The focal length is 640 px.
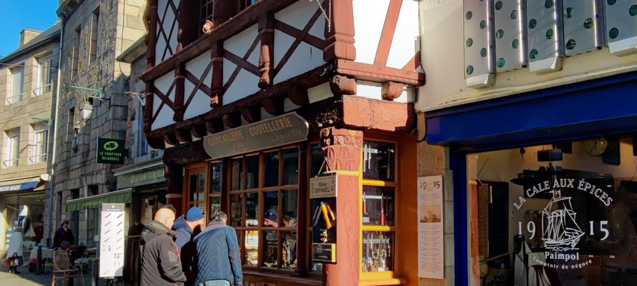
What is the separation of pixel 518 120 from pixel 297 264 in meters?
3.13

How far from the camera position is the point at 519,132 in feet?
17.0

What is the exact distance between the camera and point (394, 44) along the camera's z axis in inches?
250

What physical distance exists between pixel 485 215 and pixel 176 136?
519 cm

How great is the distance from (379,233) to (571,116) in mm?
2470

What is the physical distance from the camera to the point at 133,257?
14335 millimetres

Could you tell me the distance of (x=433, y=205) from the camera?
6121mm

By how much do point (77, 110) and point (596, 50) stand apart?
18037 millimetres

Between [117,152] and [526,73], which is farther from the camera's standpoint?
[117,152]

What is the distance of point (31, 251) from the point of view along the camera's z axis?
21200 mm

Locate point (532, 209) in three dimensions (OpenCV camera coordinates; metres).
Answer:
(1.92, 0.60, 5.55)

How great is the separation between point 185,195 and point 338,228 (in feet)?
15.6

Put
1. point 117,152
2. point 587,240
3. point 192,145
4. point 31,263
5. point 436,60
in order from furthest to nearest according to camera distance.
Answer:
point 31,263 → point 117,152 → point 192,145 → point 436,60 → point 587,240

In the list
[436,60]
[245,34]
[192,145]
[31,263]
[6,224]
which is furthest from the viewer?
[6,224]

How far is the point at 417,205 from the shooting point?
250 inches

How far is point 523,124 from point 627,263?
4.50 feet

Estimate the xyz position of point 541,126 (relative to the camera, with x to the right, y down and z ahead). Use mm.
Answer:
(1789, -133, 4957)

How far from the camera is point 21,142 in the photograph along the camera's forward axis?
80.8 ft

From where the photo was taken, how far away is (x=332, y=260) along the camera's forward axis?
5.90 metres

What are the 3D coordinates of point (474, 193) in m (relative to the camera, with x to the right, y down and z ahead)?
(1.52, 0.49, 6.05)

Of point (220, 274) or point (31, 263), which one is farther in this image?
point (31, 263)

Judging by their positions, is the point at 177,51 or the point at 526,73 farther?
the point at 177,51

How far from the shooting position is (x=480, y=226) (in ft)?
19.7
